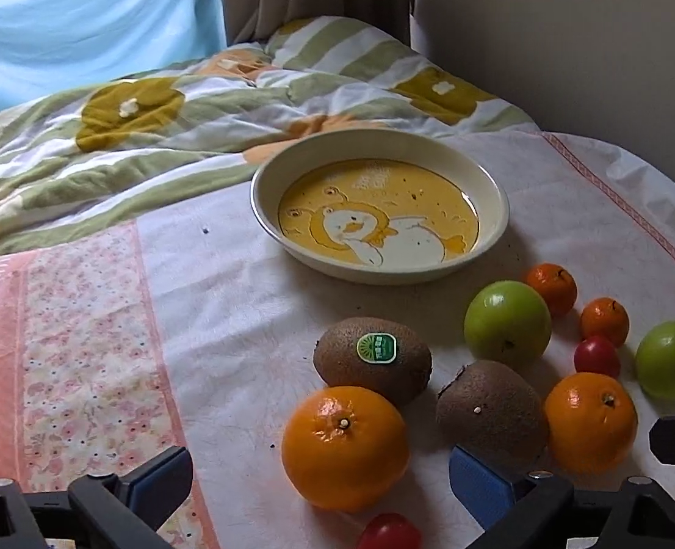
**If I'm looking through this camera, how far away is the spot at (323, 429)?
(A) 0.074 metres
(B) 0.120 metres
(C) 0.195 metres
(D) 0.045 metres**
C

**How far does the spot at (413, 435) sit from the spot at (544, 415)?
(A) 0.026 metres
(B) 0.074 metres
(C) 0.016 metres
(D) 0.044 metres**
B

**How far apart are the spot at (200, 363) and the spot at (51, 202) in real space, point to point?
(A) 0.645 metres
(B) 0.283 metres
(C) 0.427 metres
(D) 0.188 metres**
A

**Please tell me the depth of the spot at (544, 415) as seen from the camera.
(A) 0.113 metres
(B) 0.216 metres**
B

